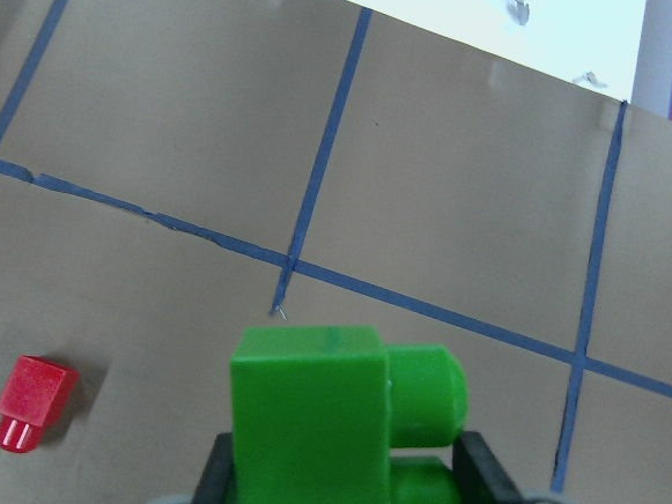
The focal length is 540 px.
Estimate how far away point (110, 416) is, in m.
0.370
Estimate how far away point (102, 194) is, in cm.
40.4
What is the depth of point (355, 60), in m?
0.459
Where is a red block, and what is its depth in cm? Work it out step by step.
Location: (34, 398)
Endpoints: (9, 450), (50, 362)
Size in the image = √((50 − 9)² + (450 − 362)²) = 97 px
Actual size ≈ 6.0 cm
Distance = focal length × actual size ÷ size in the image = 540 × 6.0 ÷ 97 = 33.4 cm
